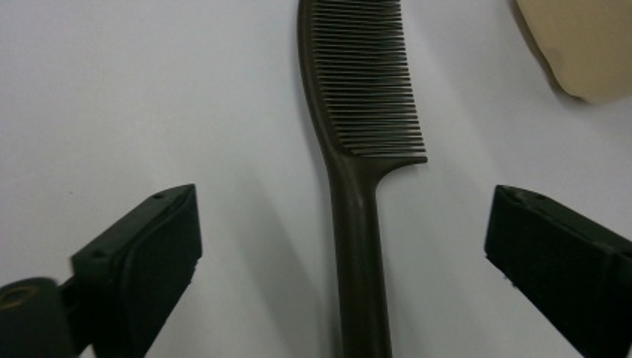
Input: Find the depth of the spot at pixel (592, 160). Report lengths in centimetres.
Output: Depth: 15.8 cm.
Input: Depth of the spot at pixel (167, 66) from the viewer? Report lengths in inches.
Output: Around 5.8 in.
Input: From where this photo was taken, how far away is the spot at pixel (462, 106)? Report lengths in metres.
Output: Approximately 0.156 m.
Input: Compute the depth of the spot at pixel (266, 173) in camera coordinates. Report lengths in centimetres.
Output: Somewhere near 14.3 cm.
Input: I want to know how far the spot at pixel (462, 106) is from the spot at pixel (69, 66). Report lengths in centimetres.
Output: ~18.1 cm
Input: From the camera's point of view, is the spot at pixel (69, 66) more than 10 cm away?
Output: Yes
